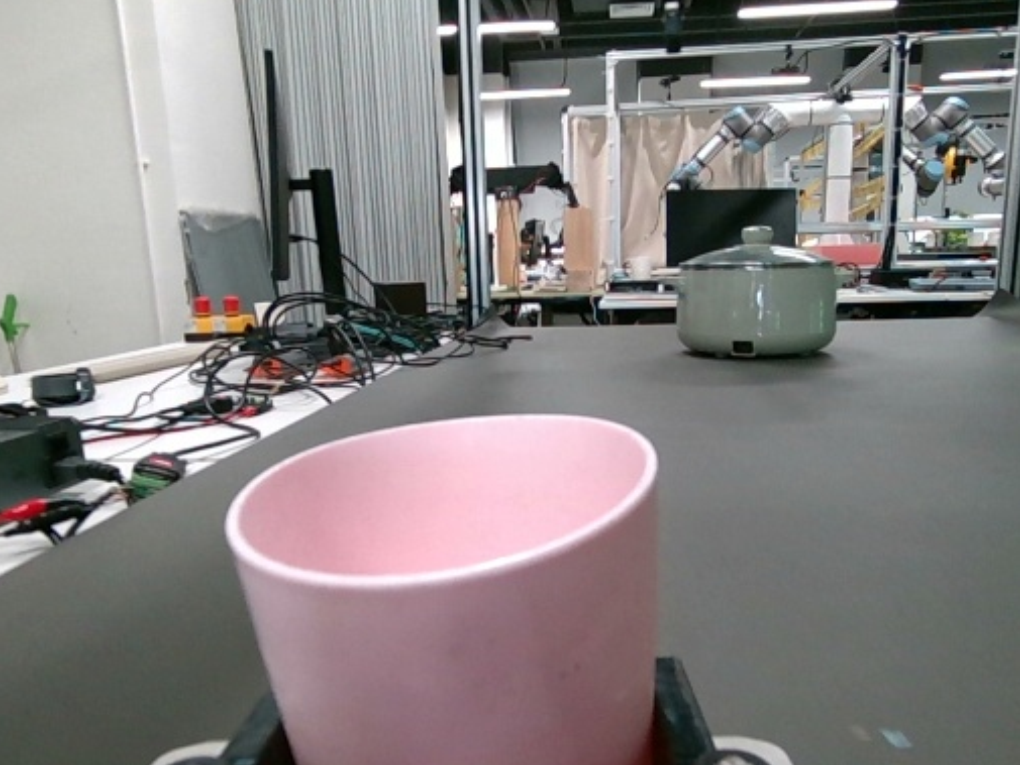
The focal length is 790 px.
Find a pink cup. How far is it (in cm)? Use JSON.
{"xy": [451, 574], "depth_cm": 9.1}
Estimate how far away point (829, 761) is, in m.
0.252
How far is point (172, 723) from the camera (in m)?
0.286
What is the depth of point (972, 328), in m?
1.496
